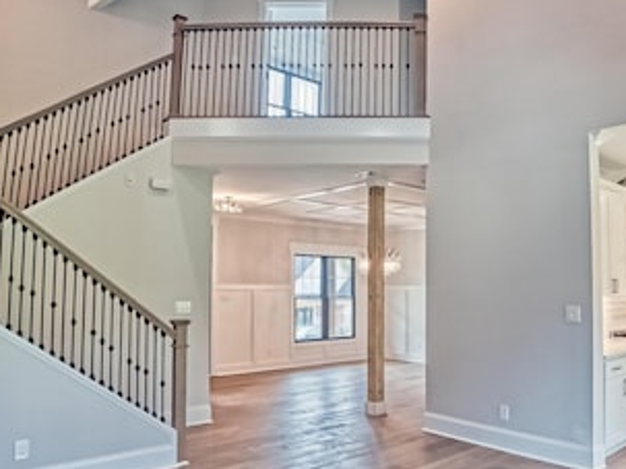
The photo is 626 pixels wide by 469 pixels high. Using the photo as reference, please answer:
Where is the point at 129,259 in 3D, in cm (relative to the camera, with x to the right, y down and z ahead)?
(-174, 26, 620)

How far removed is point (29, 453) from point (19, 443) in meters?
0.10

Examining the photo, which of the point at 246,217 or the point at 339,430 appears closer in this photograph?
the point at 339,430

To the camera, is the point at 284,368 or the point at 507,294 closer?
the point at 507,294

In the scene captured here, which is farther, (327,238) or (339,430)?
(327,238)

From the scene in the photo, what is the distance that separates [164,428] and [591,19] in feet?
15.5

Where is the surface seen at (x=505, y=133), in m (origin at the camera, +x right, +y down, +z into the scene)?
(1.74, -0.92, 4.86)

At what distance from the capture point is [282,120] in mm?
6138

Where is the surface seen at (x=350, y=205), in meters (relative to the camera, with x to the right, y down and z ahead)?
(0.66, -0.46, 9.10)

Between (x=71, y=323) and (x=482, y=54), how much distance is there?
4.36 metres

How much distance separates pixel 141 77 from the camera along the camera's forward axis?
7134 mm

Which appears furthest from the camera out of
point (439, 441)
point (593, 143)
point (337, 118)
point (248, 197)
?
point (248, 197)

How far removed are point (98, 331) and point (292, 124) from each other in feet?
8.79

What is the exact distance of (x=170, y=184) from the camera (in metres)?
6.40

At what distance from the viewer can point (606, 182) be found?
5.04 meters

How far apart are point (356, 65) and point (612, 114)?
337 cm

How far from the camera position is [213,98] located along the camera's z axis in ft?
24.8

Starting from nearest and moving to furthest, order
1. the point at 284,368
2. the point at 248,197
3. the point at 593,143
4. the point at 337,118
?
the point at 593,143 → the point at 337,118 → the point at 248,197 → the point at 284,368

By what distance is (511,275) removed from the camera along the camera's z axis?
4670 mm

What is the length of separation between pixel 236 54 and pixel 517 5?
4.05 m

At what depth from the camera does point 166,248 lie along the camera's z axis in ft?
21.0

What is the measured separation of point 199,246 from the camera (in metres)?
6.63

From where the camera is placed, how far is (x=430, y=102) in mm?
5620
